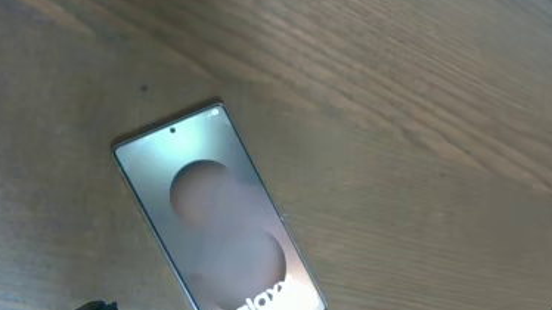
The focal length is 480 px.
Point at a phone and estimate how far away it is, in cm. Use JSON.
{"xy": [185, 161], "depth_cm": 30.4}
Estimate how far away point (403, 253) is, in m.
0.390
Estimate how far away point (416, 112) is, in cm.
42.3
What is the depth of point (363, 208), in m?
0.378
